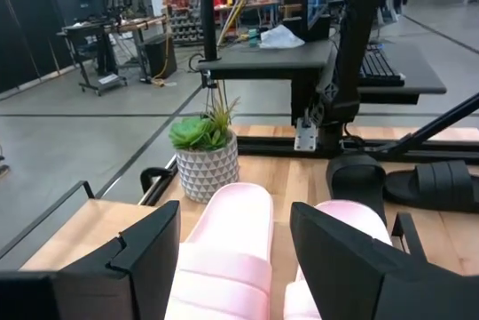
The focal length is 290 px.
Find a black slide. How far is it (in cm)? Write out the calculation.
Location: (354, 172)
Edges: (329, 190), (382, 189)
Apparent size = sqrt((382 - 329)**2 + (190 - 189)**2) = 53 px
Real size ~ 10.3 cm
Distance from the camera = focal length * real size / apparent size = 290 * 10.3 / 53 = 56.4 cm
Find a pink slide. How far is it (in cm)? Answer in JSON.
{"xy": [220, 292], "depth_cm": 23.1}
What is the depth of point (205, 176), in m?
0.602
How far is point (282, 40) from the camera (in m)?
1.149
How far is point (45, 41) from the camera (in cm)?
492.5
